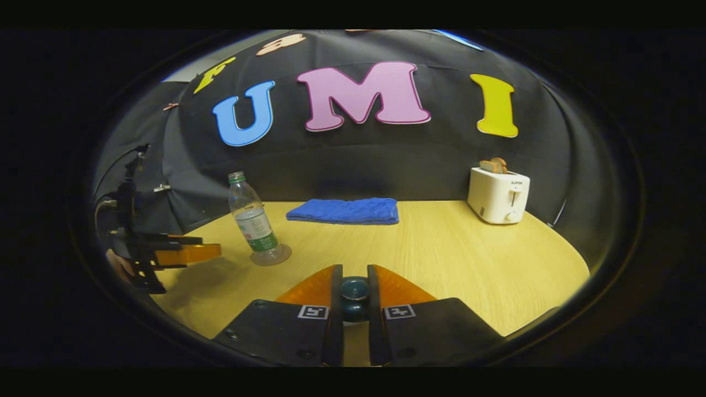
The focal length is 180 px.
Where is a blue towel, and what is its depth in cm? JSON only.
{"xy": [371, 211], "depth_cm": 49.9}
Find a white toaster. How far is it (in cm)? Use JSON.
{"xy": [498, 191], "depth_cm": 32.3}
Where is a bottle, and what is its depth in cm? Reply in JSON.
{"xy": [271, 252], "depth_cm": 32.2}
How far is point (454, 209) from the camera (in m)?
0.502
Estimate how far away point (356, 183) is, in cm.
60.7
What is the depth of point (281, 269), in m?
0.297
